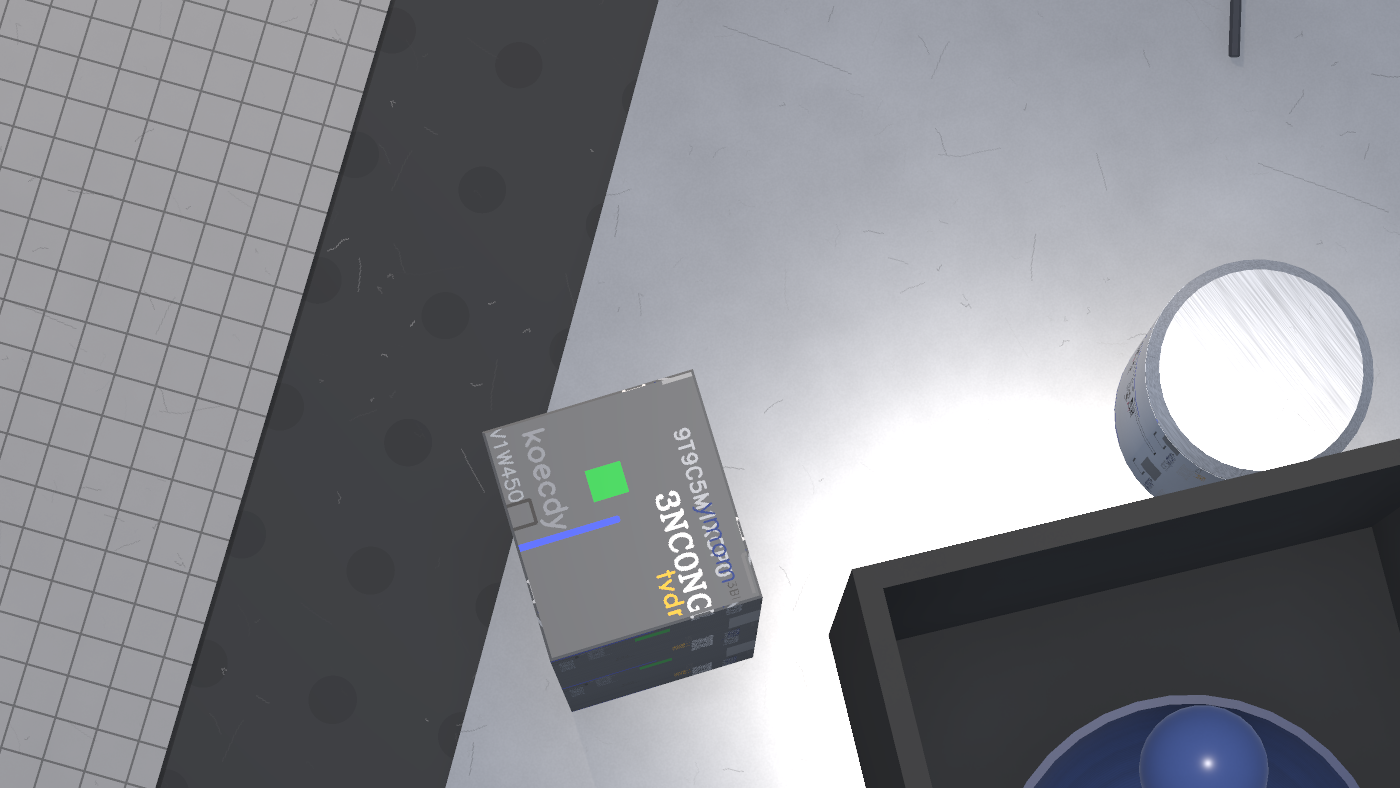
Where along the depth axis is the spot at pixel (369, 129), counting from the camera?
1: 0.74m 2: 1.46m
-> 2
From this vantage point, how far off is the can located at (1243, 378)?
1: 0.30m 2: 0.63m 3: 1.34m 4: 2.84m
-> 3
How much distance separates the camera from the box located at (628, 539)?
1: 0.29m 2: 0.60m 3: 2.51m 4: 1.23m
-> 4
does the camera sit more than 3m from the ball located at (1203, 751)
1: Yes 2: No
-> 2
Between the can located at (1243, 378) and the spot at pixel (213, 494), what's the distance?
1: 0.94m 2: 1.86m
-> 1
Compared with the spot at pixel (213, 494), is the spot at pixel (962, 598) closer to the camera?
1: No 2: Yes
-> 2
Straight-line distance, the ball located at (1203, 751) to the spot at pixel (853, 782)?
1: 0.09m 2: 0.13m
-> 2
